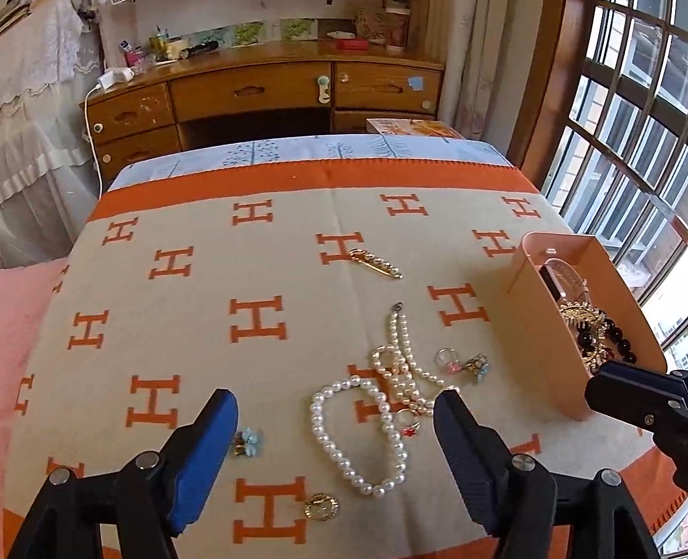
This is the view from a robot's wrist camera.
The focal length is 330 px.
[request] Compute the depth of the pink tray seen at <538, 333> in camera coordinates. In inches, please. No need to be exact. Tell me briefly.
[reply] Estimated at 10in.
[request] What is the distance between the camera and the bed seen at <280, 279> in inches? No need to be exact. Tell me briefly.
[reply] Its depth is about 11in.
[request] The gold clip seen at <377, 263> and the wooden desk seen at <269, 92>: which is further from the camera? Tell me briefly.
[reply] The wooden desk is more distant.
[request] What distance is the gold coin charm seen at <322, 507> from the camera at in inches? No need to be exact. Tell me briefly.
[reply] I'd estimate 7in.
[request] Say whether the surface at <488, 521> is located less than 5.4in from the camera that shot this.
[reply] yes
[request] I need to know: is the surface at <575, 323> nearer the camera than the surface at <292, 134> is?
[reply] yes
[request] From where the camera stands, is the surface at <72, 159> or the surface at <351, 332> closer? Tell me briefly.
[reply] The surface at <351, 332>.
